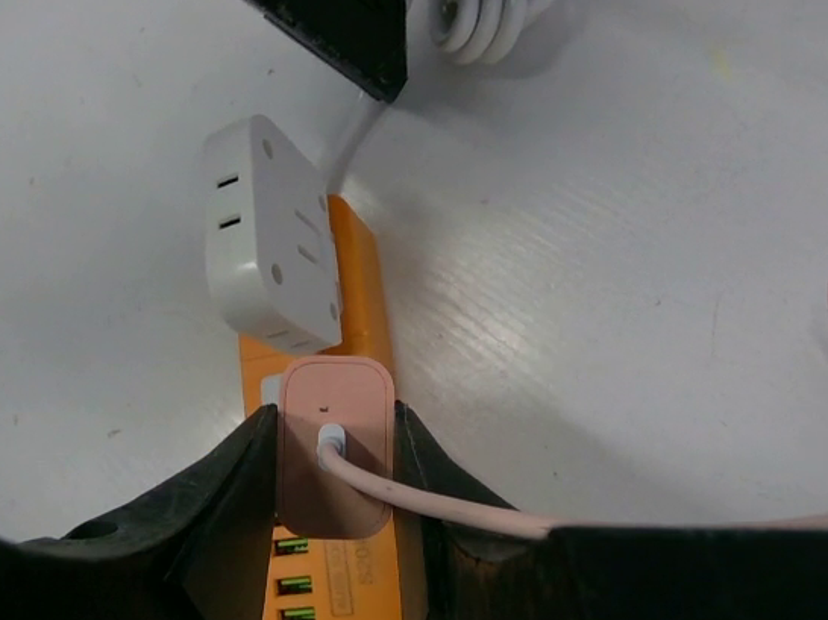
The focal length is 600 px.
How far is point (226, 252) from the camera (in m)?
0.16
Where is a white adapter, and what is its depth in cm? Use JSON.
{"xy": [272, 256], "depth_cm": 16.3}
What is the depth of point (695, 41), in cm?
21.8
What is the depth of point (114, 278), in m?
0.28
